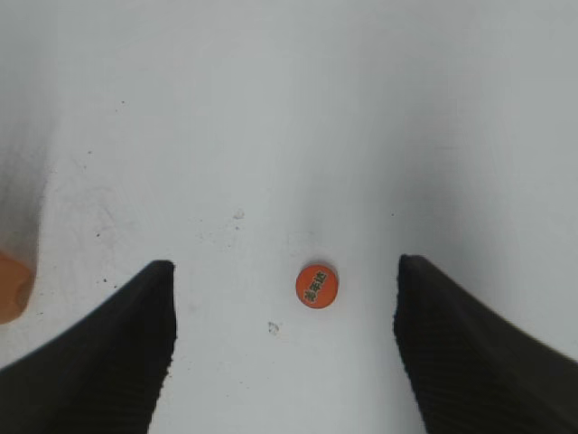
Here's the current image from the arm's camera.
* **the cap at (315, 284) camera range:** 0.298 meters
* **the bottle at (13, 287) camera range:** 0.322 meters
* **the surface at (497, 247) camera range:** 0.298 meters
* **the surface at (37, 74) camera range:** 0.373 meters
